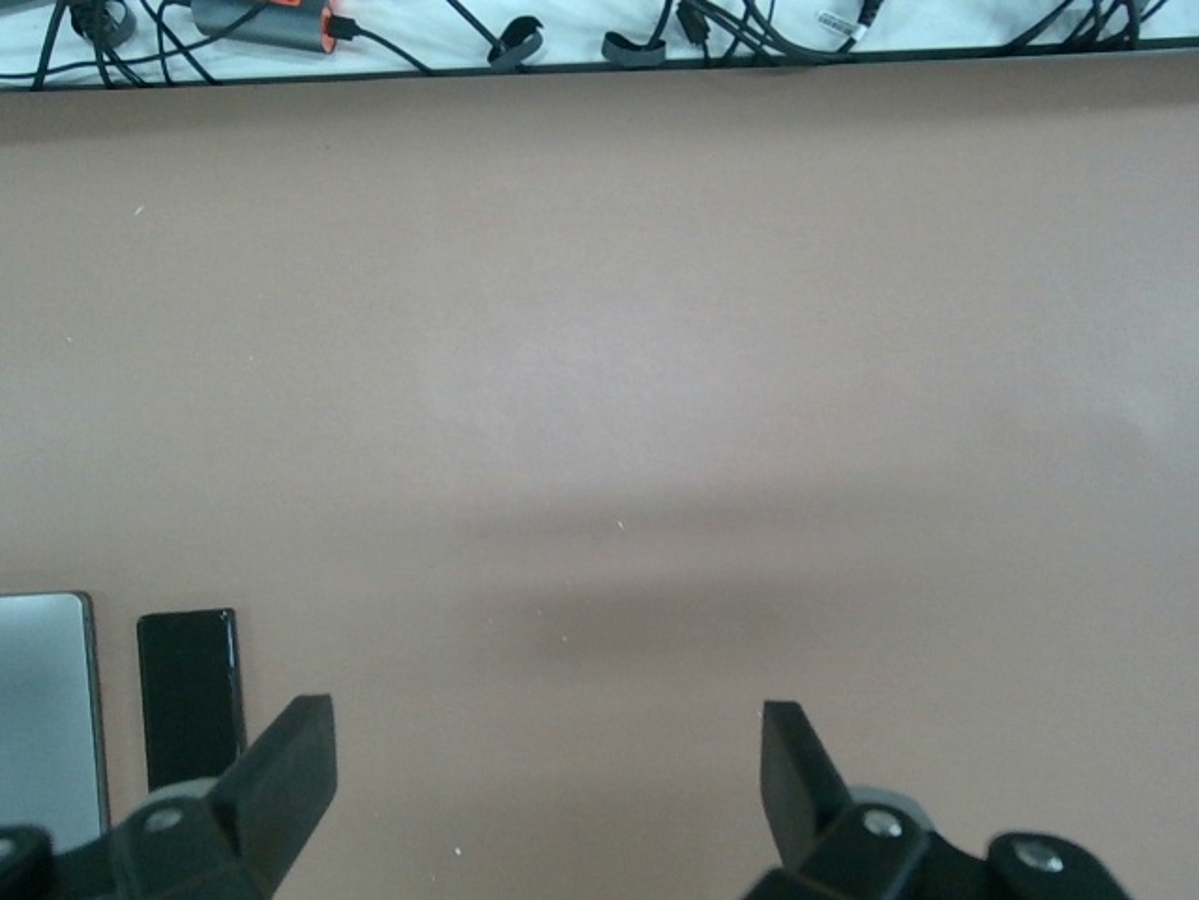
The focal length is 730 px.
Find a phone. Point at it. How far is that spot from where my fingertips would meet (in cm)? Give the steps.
Where the fingertips would meet: pixel (556, 717), depth ≈ 16.4 cm
Phone: pixel (190, 698), depth ≈ 54.9 cm
Ahead = object depth - fingertip depth = 54.9 - 16.4 = 38.5 cm
Right of the fingertips ≈ -30.6 cm
Down from the fingertips ≈ 12.8 cm
Straight-line distance = √(ahead² + right² + down²) = √(38.5² + (-30.6)² + 12.8²) = 50.8 cm
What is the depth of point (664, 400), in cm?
54.8
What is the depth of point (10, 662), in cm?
54.7
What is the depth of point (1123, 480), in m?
0.55
